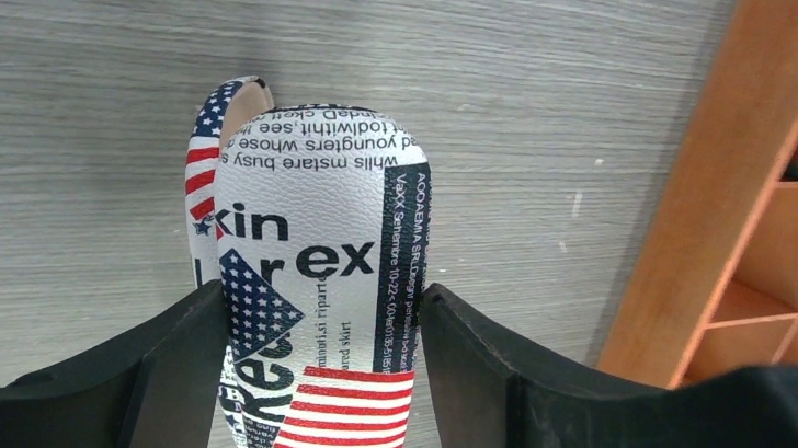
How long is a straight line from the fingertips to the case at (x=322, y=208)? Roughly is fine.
roughly 4 centimeters
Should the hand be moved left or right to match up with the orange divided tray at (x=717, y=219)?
right
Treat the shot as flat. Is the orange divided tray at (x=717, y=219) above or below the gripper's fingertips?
above
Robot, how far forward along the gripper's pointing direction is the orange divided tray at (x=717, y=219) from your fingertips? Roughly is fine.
roughly 8 centimeters
